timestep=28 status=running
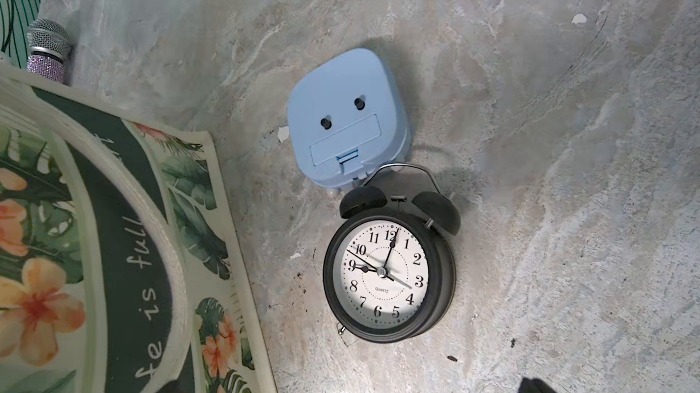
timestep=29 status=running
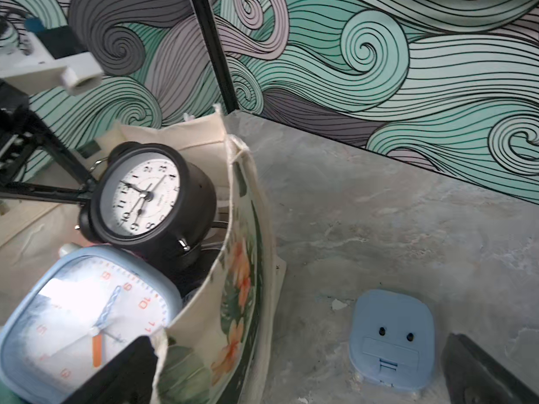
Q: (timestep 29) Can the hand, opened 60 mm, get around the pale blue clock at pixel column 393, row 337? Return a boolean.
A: false
